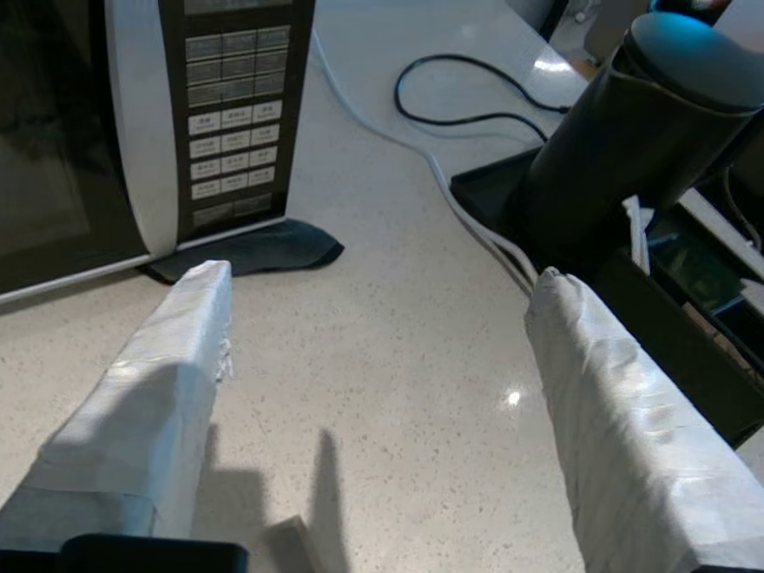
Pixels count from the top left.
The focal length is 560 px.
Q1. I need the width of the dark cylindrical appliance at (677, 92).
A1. 0.112 m

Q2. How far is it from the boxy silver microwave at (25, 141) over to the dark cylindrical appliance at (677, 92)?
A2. 0.427 m

